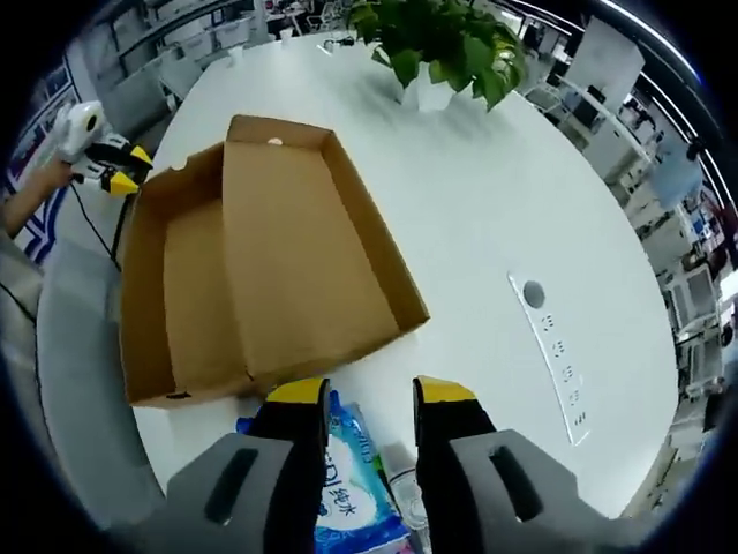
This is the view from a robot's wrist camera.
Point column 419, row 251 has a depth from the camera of 29 centimeters.
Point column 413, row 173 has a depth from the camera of 35 centimeters.
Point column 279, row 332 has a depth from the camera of 17 centimeters.
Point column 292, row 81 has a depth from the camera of 50 centimeters.
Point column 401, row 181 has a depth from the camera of 34 centimeters.
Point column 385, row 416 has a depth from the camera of 22 centimeters.
